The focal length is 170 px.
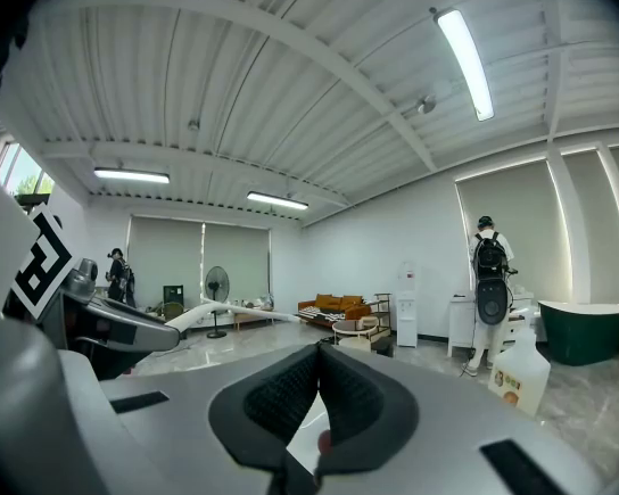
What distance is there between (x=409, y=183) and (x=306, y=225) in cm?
320.6

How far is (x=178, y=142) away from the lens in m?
1.985

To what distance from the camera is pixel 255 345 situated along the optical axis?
9.392 ft

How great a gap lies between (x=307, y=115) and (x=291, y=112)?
19.7 cm

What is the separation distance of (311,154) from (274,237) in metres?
2.962

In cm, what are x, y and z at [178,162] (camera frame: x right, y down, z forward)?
(-204.0, -134.0, 218.3)

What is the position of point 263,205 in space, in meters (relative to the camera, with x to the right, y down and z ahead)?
(-1.217, -1.116, 4.432)

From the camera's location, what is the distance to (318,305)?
4432 mm

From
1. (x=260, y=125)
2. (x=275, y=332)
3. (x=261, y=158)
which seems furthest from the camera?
(x=275, y=332)

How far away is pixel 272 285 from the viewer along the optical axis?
4781 mm

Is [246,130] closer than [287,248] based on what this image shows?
Yes

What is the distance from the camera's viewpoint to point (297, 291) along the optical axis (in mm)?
5111

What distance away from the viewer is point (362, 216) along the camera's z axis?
3869 millimetres

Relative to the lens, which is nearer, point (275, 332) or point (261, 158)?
point (261, 158)

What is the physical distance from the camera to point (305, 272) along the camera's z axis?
5276mm

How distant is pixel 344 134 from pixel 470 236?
8.271 ft

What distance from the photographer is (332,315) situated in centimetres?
347.5
